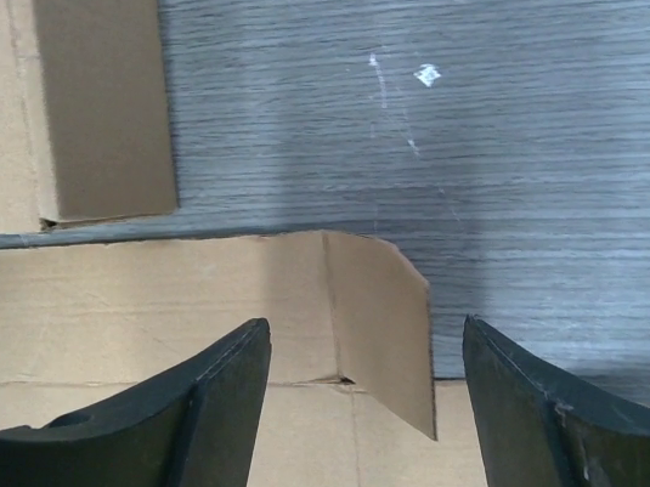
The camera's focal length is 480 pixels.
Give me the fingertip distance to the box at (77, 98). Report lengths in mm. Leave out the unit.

103

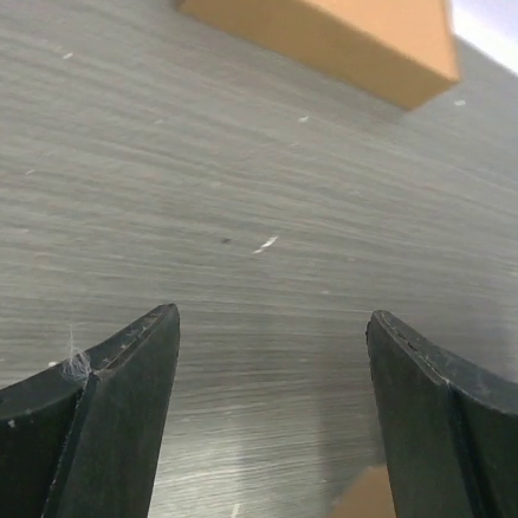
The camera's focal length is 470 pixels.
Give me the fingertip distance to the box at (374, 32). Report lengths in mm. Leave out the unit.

312

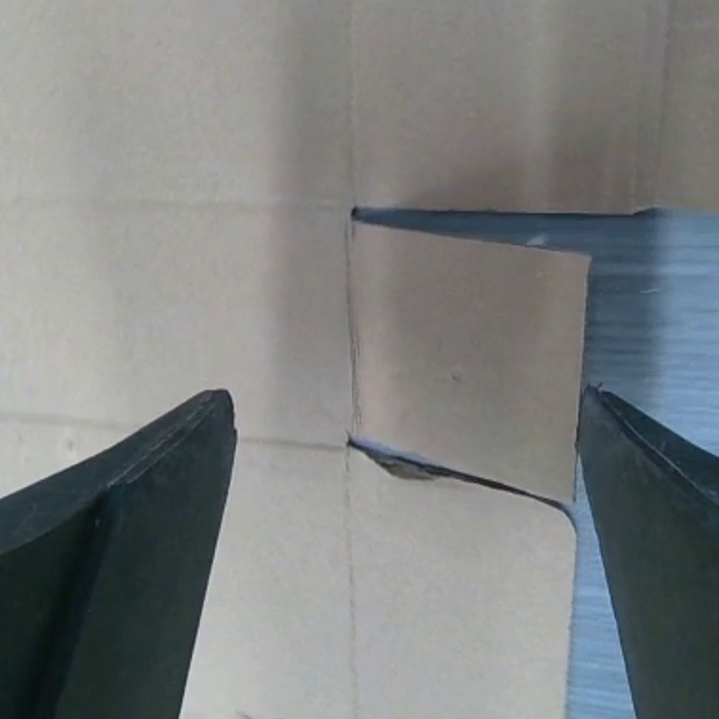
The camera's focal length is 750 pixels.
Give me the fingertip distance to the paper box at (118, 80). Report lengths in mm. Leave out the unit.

100

